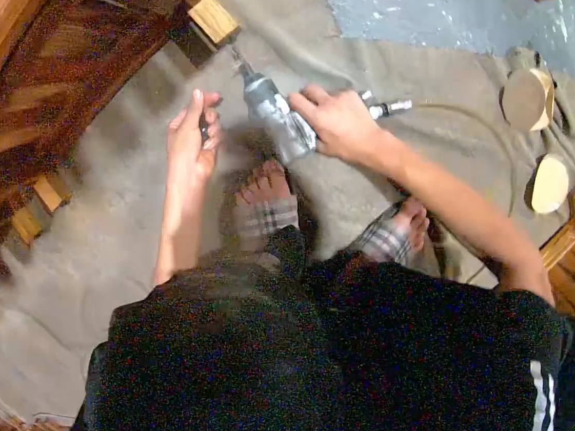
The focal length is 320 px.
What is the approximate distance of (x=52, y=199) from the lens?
1.679 ft

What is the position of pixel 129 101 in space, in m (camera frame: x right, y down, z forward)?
(-0.267, -0.194, 0.464)

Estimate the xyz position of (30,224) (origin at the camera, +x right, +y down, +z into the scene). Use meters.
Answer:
(-0.565, 0.035, 0.530)

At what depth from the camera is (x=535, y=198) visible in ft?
1.686

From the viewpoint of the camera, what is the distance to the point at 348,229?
564 mm

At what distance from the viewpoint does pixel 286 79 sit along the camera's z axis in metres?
0.451

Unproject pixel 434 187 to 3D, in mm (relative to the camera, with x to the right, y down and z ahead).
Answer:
(177, -30, 349)

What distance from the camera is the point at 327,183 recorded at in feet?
1.737

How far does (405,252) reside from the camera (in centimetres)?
51.9

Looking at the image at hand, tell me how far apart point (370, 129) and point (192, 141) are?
0.764 feet

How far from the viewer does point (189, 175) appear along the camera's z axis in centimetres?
38.3

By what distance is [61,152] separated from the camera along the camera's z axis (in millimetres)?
481

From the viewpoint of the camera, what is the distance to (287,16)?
0.419m
